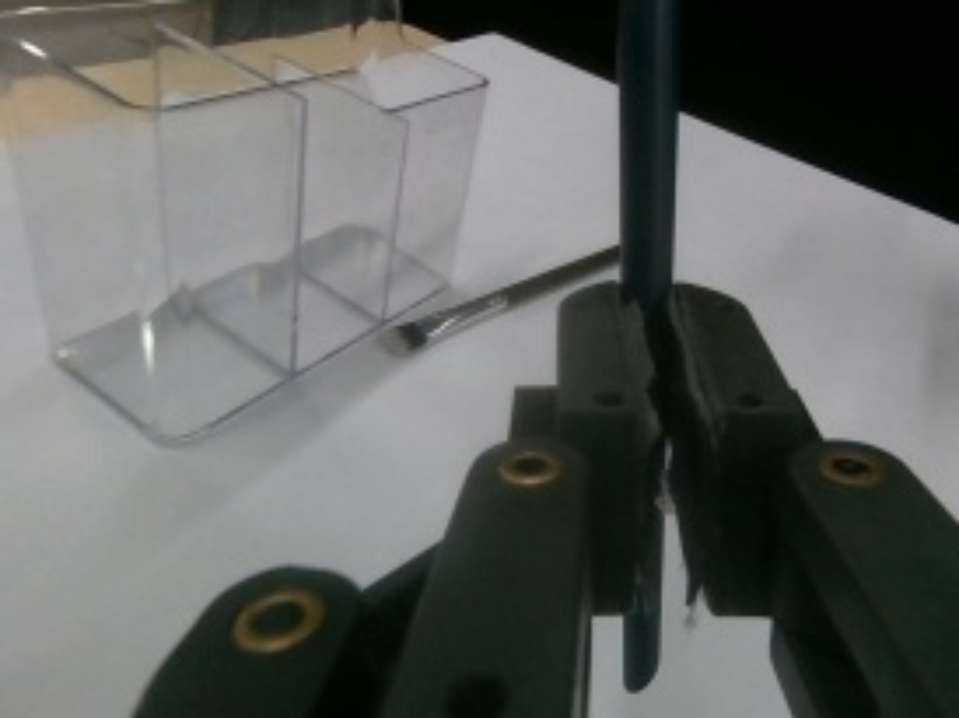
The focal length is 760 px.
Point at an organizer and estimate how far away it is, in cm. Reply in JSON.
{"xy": [243, 134], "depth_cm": 17.8}
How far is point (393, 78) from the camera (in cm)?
28.0
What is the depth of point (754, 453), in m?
0.07
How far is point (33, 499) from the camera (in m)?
0.19
